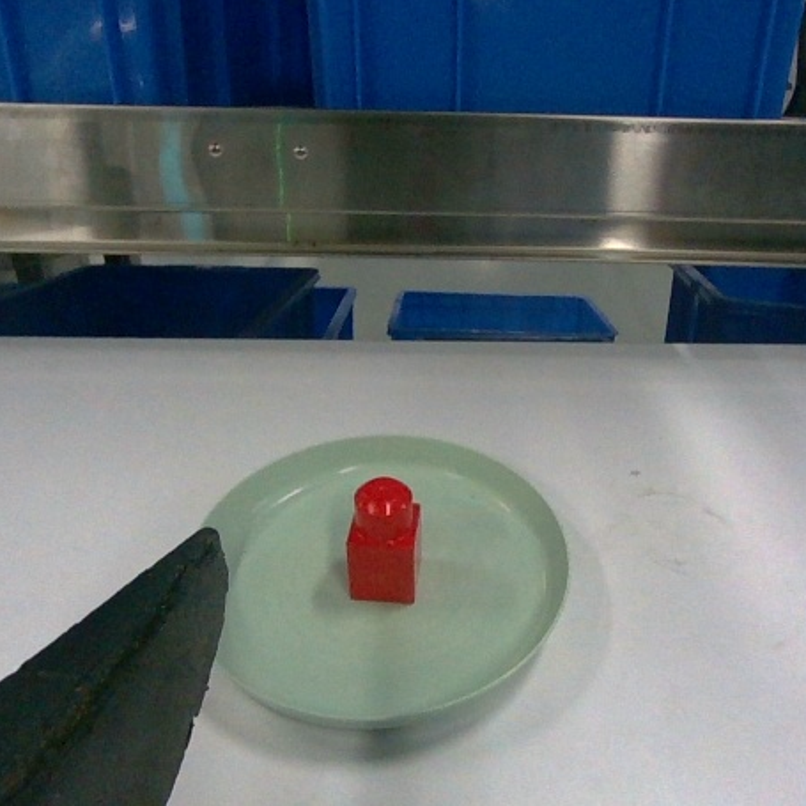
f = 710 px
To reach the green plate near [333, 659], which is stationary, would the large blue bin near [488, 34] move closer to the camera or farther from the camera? Closer
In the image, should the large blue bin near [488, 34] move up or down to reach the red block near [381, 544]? Down
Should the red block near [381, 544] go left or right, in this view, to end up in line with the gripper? Right
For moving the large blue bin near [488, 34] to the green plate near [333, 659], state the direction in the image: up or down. Down
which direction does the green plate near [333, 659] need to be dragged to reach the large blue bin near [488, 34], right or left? Right
